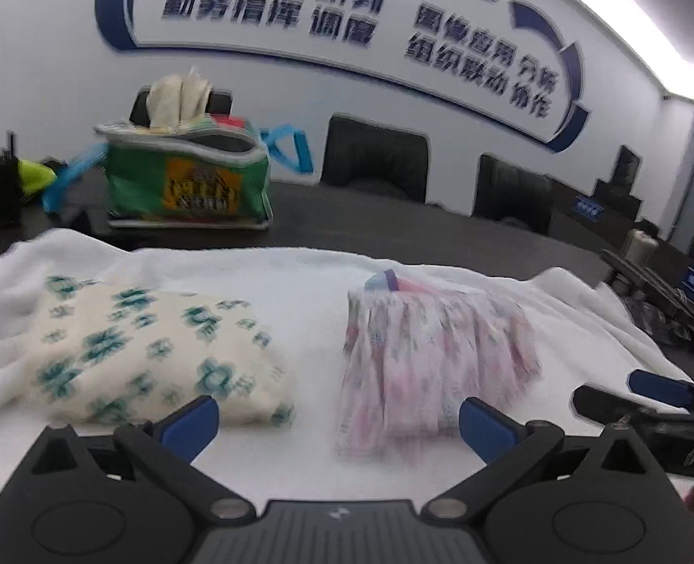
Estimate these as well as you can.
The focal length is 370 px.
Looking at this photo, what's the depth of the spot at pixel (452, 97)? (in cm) Roughly 235.8 centimetres.
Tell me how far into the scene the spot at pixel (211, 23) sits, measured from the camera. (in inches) Maybe 70.2 inches.
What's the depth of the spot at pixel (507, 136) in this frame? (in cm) 256.3 centimetres, roughly.
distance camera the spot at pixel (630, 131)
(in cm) I'd say 262.2 centimetres.
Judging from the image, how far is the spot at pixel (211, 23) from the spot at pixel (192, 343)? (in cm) That's roughly 237.2 centimetres.
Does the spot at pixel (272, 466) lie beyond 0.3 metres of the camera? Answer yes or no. no
